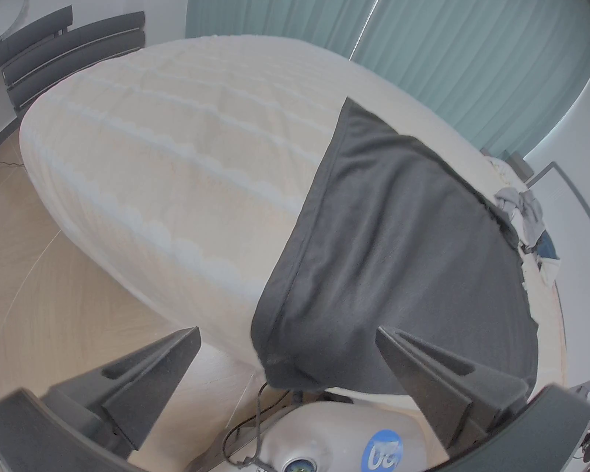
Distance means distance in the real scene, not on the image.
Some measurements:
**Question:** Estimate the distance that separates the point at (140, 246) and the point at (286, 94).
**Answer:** About 11.9 inches

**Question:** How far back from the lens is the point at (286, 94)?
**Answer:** About 10.6 inches

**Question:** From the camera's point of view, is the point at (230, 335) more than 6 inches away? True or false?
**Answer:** False

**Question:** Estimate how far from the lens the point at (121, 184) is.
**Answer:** About 4.6 inches

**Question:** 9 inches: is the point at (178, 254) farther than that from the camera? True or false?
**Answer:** False

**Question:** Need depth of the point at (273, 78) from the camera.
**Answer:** About 11.7 inches

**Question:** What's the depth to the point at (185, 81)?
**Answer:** About 8.3 inches

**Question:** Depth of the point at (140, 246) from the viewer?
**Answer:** About 4.4 inches

